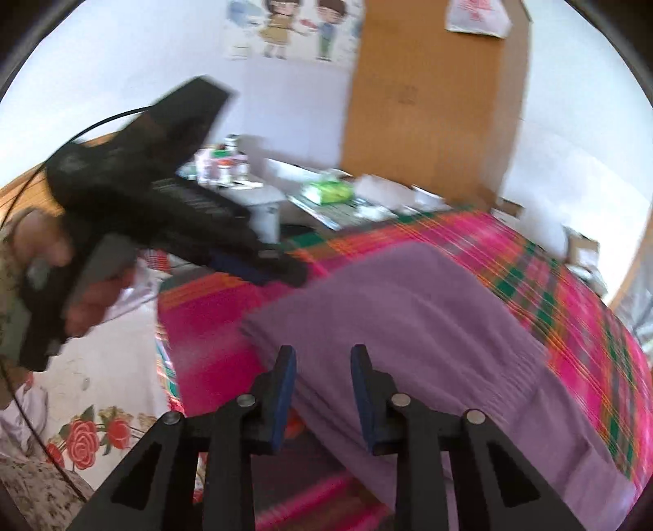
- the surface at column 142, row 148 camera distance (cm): 8.7
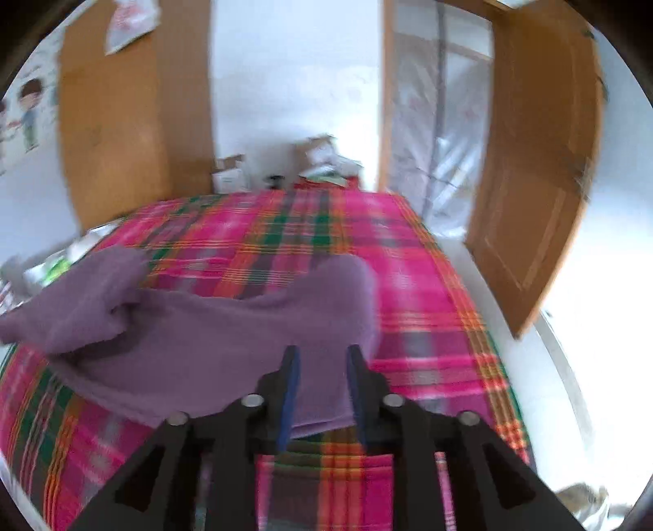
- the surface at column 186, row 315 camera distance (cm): 23.4
